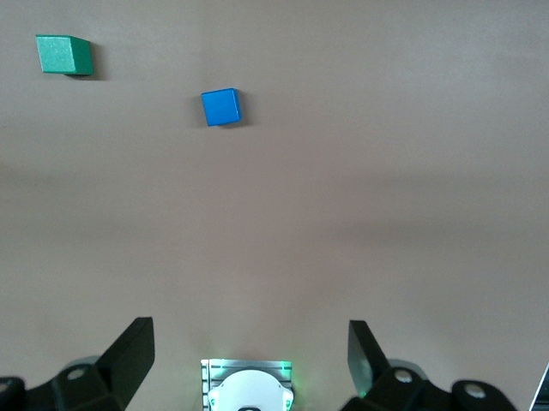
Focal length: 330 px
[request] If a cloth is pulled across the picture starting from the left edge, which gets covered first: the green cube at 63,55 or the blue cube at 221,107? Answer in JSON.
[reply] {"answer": "the green cube"}
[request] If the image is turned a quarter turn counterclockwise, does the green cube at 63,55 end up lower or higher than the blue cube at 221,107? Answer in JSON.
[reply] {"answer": "lower"}
